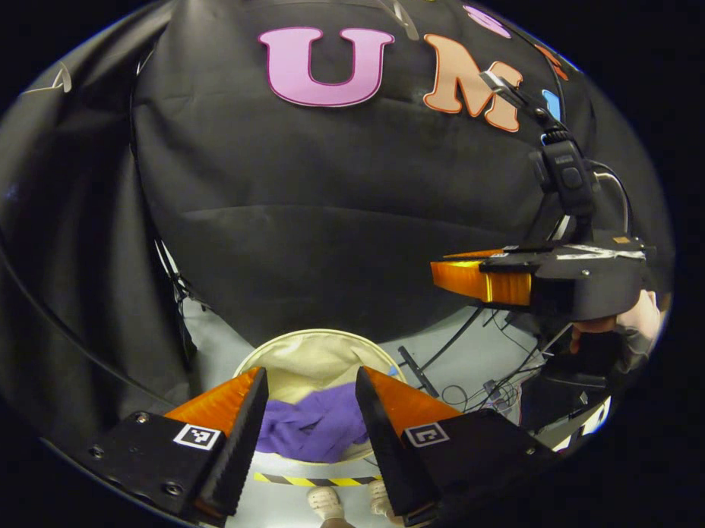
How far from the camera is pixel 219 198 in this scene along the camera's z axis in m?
0.446

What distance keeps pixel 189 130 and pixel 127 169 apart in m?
0.181

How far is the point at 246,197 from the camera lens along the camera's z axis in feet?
1.527

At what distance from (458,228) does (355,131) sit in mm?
422

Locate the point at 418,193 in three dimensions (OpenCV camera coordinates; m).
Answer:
(0.168, -0.196, 0.563)

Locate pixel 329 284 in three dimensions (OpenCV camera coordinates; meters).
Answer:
(-0.065, 0.068, 0.684)

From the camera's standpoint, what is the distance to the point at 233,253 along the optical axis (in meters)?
0.537

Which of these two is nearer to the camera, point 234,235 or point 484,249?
point 234,235

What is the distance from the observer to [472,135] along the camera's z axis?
18.05 inches

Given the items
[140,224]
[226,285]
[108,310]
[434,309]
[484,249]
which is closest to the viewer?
[108,310]

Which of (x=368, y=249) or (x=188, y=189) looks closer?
(x=188, y=189)

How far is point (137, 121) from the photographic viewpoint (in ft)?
0.886

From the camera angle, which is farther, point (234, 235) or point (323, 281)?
point (323, 281)

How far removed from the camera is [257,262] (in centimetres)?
56.7

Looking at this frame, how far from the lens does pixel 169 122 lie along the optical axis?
1.020 feet

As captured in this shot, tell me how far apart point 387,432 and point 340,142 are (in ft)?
1.708

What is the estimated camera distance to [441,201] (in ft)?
1.940

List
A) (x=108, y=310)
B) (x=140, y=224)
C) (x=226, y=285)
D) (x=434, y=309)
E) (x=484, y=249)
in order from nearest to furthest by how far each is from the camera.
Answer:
(x=108, y=310) → (x=140, y=224) → (x=226, y=285) → (x=484, y=249) → (x=434, y=309)

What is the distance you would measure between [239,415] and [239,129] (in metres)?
0.507

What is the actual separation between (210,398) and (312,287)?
1.932 ft

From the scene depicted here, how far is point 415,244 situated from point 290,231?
13.52 inches

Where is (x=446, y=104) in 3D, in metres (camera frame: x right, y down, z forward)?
(0.227, -0.391, 0.393)

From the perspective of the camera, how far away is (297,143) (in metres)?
0.422
